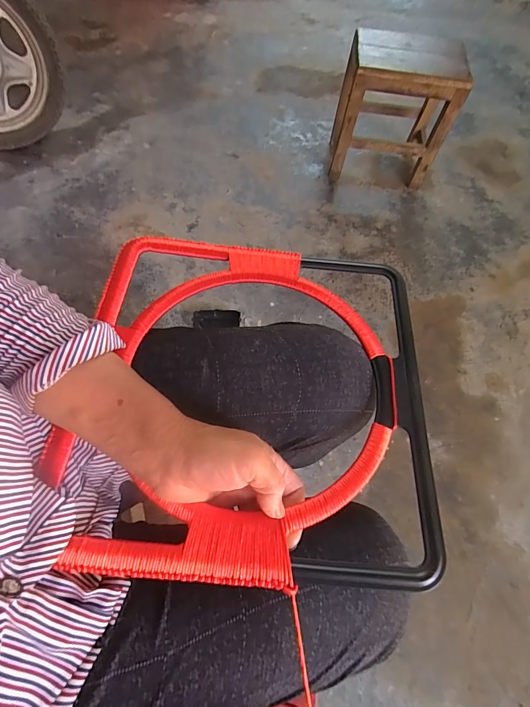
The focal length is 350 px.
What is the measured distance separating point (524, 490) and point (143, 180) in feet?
3.97

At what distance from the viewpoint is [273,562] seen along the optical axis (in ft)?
0.85

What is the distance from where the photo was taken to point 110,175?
1014 mm

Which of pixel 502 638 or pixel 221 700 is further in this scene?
pixel 502 638

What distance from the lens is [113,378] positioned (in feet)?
0.89

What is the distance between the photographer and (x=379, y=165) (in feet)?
3.51

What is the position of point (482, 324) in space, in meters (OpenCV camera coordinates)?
(0.537, -0.071, 0.853)

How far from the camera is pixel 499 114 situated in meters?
1.23

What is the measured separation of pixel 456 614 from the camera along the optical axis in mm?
599

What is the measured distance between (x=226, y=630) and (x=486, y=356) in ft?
2.66

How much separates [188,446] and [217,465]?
0.02 meters

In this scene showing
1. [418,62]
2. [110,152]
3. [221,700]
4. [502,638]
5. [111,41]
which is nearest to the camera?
[221,700]

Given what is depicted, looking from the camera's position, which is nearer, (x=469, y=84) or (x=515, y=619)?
(x=515, y=619)

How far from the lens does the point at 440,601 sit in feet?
1.99

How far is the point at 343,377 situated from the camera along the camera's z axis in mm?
326

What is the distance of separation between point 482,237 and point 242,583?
1081mm

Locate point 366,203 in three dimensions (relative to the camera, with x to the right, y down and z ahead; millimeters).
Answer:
(295, -436, 1002)

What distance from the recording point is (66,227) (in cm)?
91.6

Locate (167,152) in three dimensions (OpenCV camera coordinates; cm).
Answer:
(-30.0, -61.8, 106.4)

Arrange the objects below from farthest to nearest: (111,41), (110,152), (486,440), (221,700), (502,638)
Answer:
(111,41) → (110,152) → (486,440) → (502,638) → (221,700)

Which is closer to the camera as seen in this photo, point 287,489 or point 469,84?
point 287,489

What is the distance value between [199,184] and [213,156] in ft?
0.37

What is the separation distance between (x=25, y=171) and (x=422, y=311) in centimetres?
116.6
